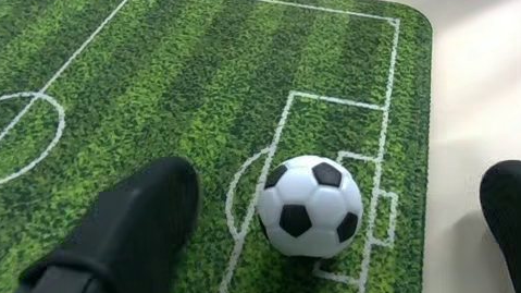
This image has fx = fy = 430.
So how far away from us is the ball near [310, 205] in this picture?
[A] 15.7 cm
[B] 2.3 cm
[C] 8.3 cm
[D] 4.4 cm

C

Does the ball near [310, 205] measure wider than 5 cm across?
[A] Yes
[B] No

B

